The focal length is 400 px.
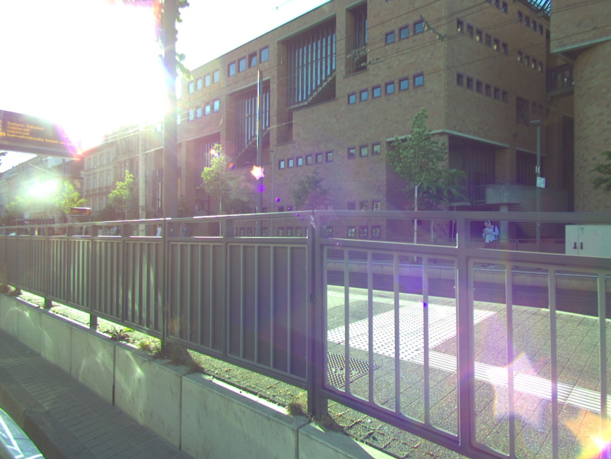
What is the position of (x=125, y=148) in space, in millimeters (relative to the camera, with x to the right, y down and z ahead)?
(-27783, -12182, 61985)

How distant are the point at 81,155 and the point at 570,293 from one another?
38.8 ft

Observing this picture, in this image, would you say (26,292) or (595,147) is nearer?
(26,292)

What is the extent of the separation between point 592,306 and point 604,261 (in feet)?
16.2

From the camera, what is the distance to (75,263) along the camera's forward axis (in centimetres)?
408

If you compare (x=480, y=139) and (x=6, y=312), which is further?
(x=480, y=139)

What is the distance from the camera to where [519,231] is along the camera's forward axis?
129 feet

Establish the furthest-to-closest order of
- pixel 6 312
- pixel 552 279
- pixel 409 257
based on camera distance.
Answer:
pixel 409 257
pixel 552 279
pixel 6 312

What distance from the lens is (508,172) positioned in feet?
105

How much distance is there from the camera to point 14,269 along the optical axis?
582cm

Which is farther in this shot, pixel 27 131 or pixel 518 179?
pixel 518 179

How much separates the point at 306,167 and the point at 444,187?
15.3 meters

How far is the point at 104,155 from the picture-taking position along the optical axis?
223 ft

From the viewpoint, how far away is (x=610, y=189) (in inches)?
784

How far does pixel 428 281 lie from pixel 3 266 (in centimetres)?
984

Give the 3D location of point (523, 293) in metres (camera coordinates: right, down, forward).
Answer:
(5.09, 1.45, 9.12)

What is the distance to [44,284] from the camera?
4.90 meters

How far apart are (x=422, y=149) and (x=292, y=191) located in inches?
924

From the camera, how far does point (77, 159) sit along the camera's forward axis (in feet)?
30.8

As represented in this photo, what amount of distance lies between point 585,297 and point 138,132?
9.06 m

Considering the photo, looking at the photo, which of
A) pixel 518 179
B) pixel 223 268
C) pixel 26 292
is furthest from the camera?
pixel 518 179

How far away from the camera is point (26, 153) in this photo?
28.8 feet

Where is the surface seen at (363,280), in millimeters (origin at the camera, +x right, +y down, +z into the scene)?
(1729, 1456, 11710)
